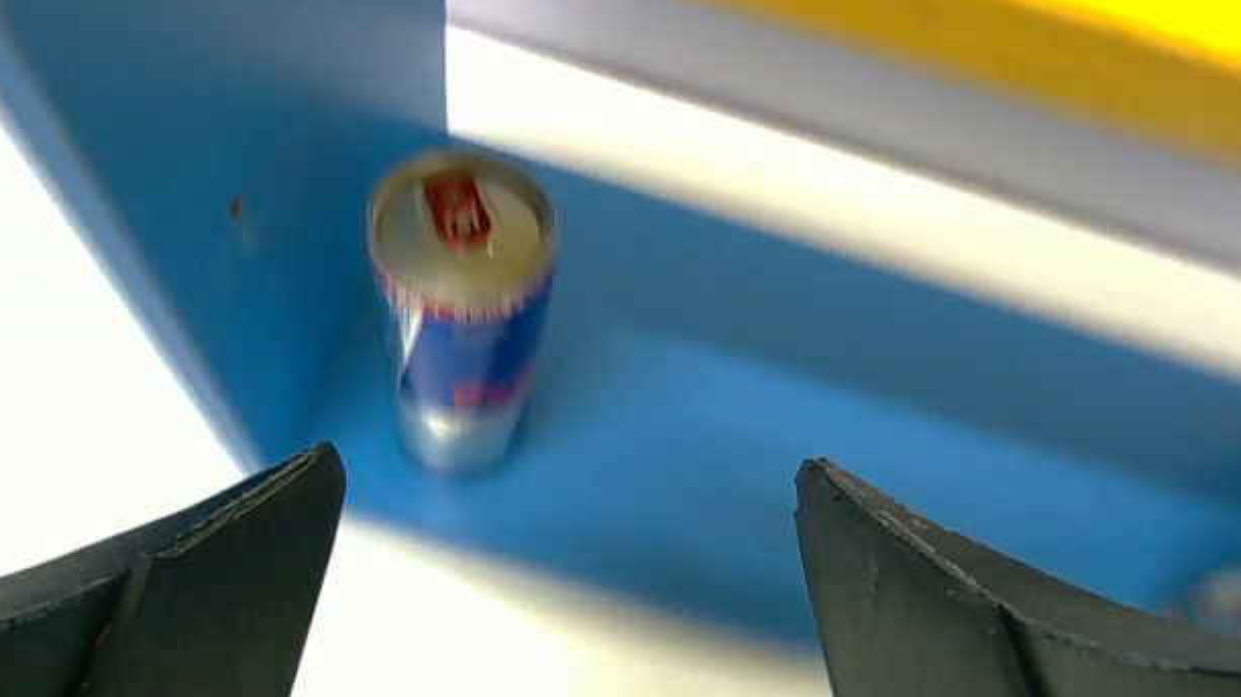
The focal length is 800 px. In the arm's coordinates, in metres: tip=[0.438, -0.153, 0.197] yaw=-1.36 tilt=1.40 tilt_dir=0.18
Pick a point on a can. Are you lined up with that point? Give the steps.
Can: pixel (459, 221)
Spot straight below the gripper: (497, 652)
Offset right in the image ≈ -0.028 m
Offset up in the image ≈ 0.085 m
Image right, in the arm's axes = (cos(yaw), sin(yaw)) = (cos(-1.36), sin(-1.36)) = (0.209, -0.978)
Image up, in the arm's axes = (-sin(yaw), cos(yaw)) = (0.978, 0.209)
Move = offset right * image right + offset up * image up = -0.028 * (0.209, -0.978) + 0.085 * (0.978, 0.209) = (0.077, 0.045) m
Target = tip + move = (0.438, -0.153) + (0.077, 0.045) = (0.515, -0.108) m
Length of the move = sqrt(0.077^2 + 0.045^2) = 0.089 m
Lined up (within 0.02 m)? 0.089 >= 0.02, so no
